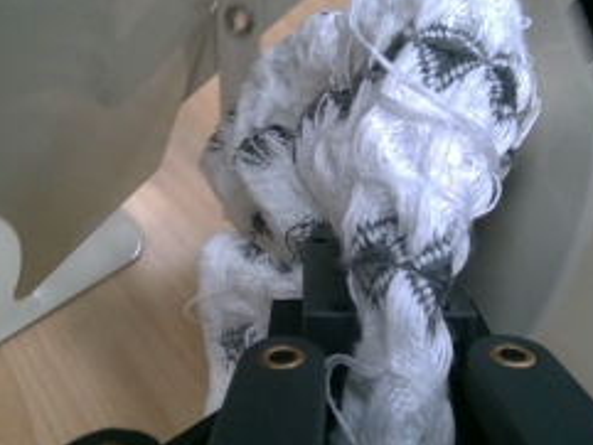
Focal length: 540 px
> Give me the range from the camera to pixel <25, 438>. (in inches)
6.2 inches
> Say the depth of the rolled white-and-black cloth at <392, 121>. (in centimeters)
7.6 centimeters
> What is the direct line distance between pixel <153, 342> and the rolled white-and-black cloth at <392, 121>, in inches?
5.6 inches
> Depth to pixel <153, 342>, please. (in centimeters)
19.0 centimeters
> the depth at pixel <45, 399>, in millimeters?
167 millimeters
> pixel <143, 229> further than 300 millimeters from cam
no
